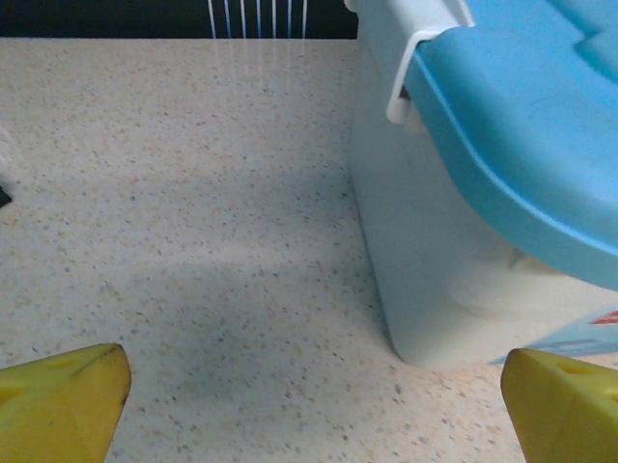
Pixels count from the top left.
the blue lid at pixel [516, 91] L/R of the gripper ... right
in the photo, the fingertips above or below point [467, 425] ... above
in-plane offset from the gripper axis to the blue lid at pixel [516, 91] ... right: 1.8 inches, up: 2.5 inches
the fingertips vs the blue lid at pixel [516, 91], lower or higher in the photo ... lower
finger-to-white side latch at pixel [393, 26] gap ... 4.1 inches
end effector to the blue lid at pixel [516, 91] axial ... 1.0 inches
